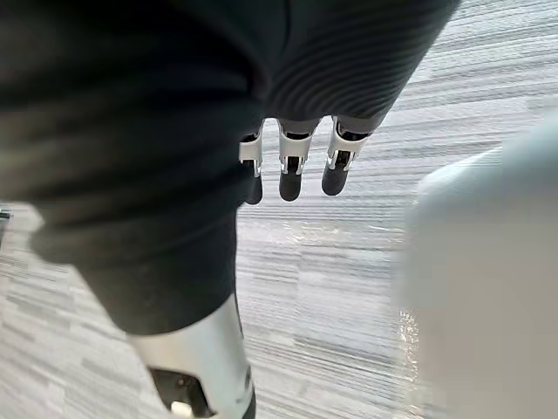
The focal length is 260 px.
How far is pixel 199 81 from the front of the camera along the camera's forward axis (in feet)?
0.154

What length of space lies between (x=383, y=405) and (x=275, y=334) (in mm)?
227

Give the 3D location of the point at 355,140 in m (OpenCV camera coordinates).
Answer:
(0.045, -0.044, 0.143)

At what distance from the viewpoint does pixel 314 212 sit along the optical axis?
1.844 feet

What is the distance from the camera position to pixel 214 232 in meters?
0.061

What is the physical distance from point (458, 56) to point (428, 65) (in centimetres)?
4.9

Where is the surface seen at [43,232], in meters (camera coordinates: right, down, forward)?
(-0.045, 0.002, 0.052)

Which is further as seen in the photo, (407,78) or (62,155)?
(407,78)

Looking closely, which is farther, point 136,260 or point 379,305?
point 379,305

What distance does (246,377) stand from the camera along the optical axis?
81mm

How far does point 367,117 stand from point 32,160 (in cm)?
10.1

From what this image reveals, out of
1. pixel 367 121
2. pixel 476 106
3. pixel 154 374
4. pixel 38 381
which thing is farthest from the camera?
pixel 38 381

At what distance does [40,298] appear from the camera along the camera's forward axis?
0.937 m

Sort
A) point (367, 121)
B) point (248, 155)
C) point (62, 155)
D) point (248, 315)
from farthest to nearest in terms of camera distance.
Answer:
point (248, 315), point (248, 155), point (367, 121), point (62, 155)

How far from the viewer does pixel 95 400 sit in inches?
30.43

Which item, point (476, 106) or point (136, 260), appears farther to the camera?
point (476, 106)

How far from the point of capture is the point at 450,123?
1.555ft

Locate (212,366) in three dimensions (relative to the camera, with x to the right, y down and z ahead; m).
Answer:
(-0.016, 0.038, 0.069)

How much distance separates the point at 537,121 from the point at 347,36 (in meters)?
0.562

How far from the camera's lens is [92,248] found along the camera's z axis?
0.051 m

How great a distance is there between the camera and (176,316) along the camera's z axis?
61 mm

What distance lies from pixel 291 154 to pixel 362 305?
42.5 cm

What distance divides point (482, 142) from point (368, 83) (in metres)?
0.506
